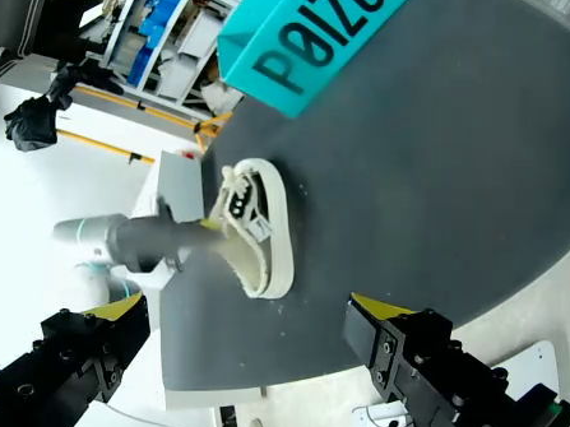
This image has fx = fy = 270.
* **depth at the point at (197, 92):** 2576 millimetres
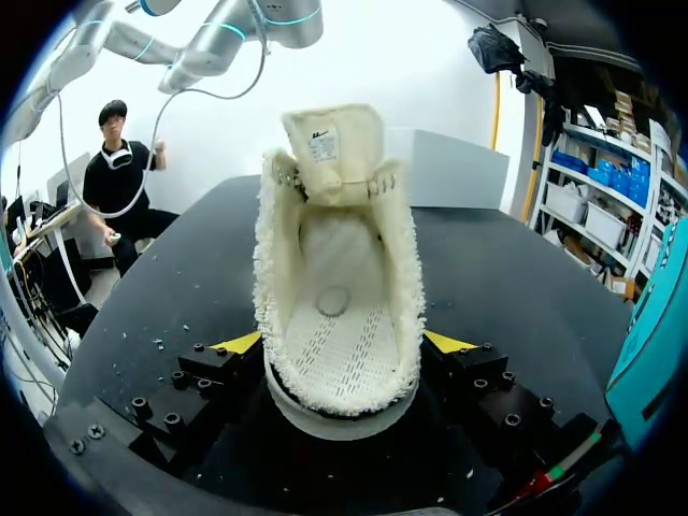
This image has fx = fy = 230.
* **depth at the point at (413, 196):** 386 millimetres
